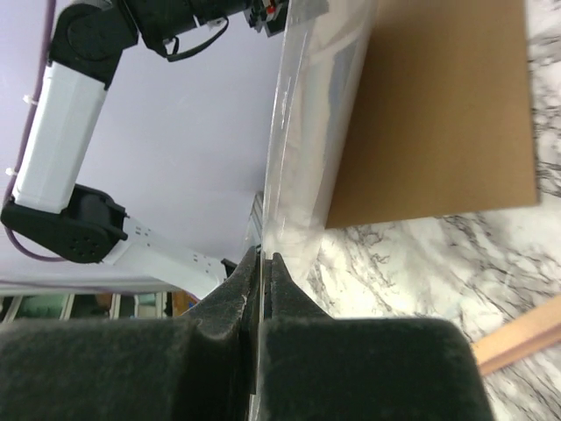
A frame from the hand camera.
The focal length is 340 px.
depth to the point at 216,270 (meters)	0.59
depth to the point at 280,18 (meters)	0.40
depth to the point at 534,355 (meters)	0.25
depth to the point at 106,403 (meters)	0.03
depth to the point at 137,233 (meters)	0.51
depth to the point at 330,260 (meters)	0.52
